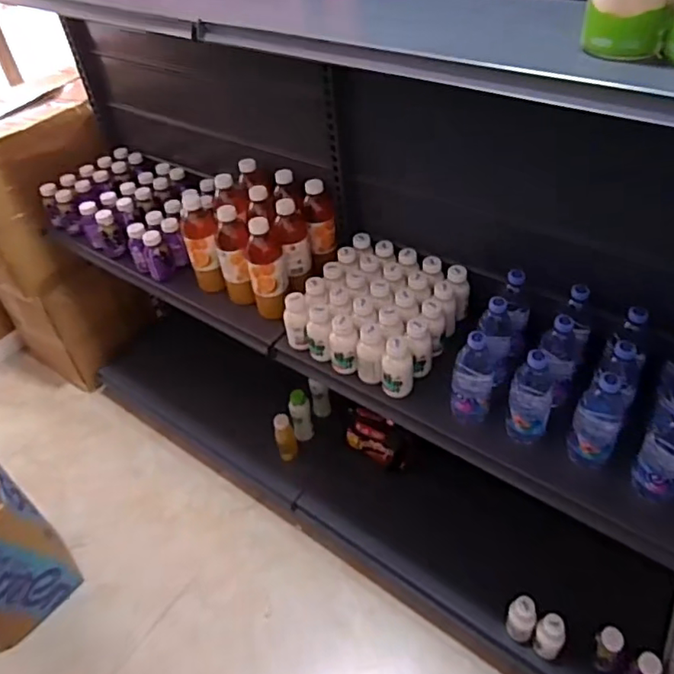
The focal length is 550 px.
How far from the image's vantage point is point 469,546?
1.587 m

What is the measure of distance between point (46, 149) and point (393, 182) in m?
1.101

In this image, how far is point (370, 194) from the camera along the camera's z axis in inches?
49.29

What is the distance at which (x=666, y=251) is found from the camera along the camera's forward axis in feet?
3.064

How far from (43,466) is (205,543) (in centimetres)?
67.3

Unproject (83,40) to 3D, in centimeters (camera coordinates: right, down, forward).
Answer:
(-74.1, -87.8, 153.3)

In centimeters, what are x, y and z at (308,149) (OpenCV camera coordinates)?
(-6.4, -43.4, 120.5)

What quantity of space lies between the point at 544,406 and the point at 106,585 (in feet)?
4.425

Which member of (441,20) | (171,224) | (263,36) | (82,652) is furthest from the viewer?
(82,652)

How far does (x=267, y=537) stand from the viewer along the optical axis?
1710mm

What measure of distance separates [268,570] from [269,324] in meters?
0.729

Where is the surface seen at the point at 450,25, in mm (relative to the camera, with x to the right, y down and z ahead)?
(194, -534, 859)

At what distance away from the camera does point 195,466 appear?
1956 mm

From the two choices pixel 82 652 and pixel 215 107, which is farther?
pixel 82 652

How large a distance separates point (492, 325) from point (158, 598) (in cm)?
121.7

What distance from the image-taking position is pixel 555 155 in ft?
3.353

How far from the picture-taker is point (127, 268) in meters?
1.533

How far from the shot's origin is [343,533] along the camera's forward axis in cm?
166.4

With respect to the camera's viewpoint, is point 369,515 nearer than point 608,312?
No

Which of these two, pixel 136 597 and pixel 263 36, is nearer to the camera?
pixel 263 36

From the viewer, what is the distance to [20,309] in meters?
2.038

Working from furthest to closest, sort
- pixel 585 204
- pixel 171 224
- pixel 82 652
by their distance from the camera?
pixel 82 652, pixel 171 224, pixel 585 204

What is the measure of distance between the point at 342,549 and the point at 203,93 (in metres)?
1.310
